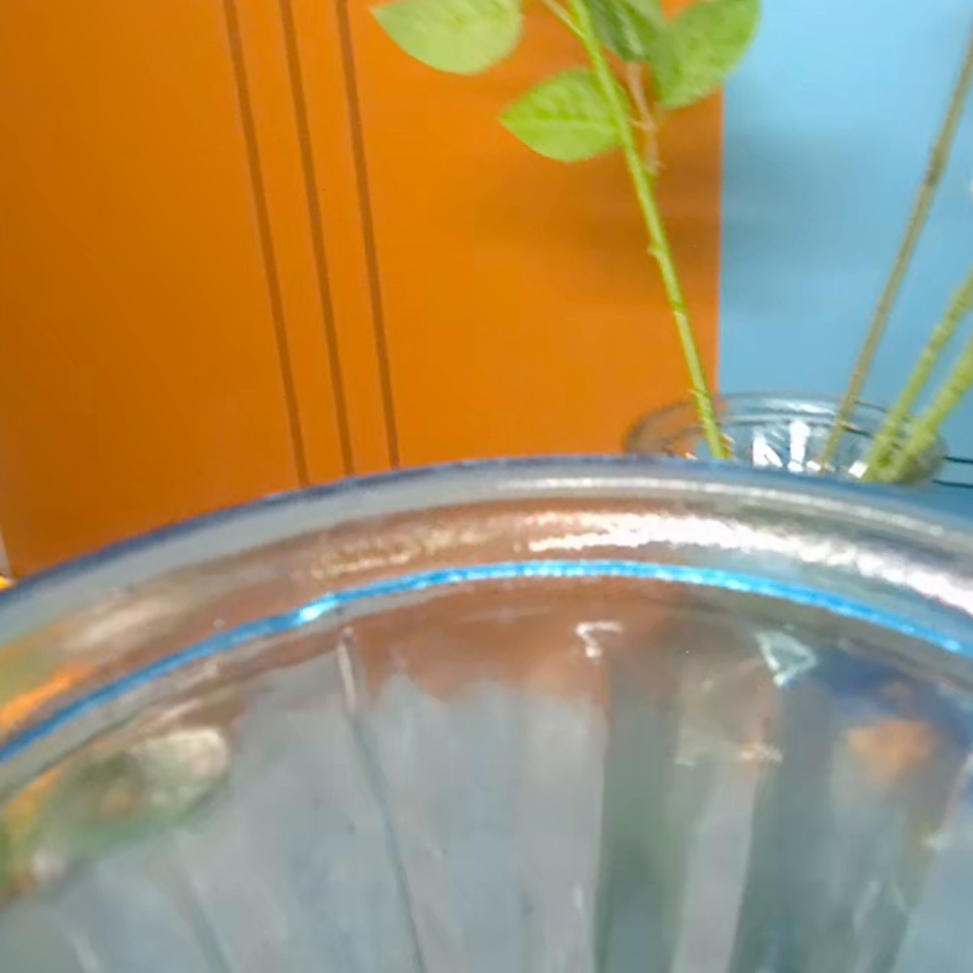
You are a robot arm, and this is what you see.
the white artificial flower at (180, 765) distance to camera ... 0.078 meters
